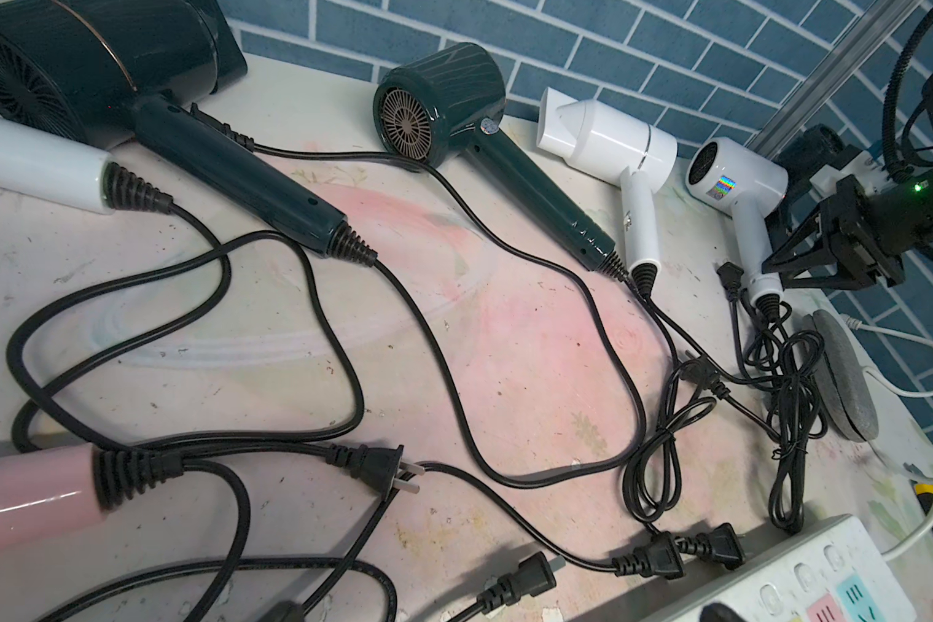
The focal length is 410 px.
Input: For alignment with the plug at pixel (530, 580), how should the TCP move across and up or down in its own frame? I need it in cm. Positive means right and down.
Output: (1.5, 10.2)
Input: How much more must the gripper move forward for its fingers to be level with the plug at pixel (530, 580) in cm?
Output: 8.5
